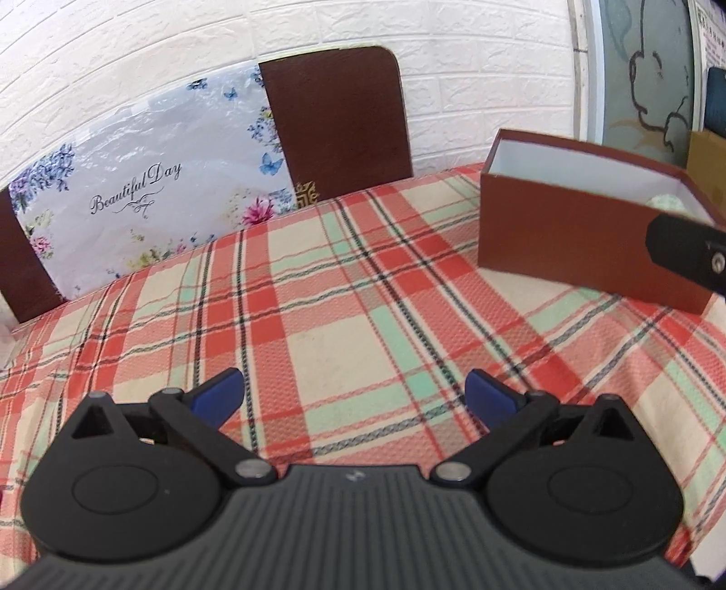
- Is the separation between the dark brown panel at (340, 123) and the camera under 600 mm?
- Yes.
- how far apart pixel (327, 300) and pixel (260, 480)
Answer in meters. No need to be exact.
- Around 0.27 m.
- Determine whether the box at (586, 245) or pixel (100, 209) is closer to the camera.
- The box at (586, 245).
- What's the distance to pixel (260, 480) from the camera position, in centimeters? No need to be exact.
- Around 6 cm.
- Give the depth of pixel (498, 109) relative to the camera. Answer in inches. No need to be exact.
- Around 21 in.
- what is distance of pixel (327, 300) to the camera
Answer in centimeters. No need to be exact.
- Around 33 cm.
